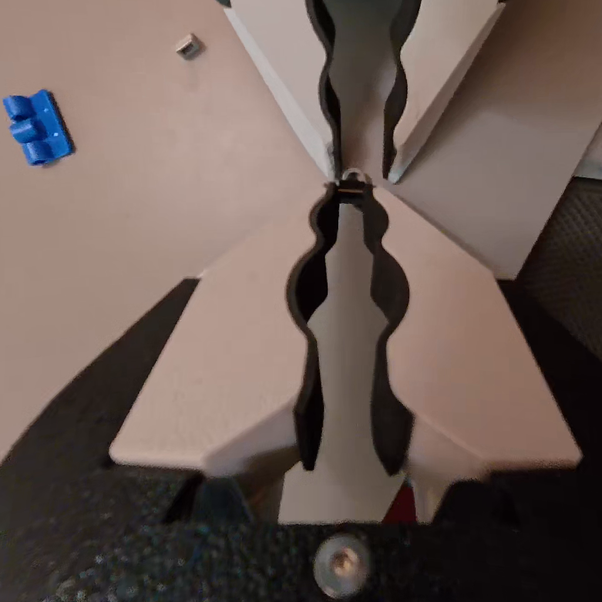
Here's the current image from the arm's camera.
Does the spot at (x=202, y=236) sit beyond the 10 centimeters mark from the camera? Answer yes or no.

Yes

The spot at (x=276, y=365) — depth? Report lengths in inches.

3.2

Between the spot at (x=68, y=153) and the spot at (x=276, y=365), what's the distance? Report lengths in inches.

5.4

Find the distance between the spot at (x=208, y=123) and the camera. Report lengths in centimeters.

16.5

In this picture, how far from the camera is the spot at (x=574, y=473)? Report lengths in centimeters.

6.3

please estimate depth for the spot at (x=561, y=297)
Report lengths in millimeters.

191

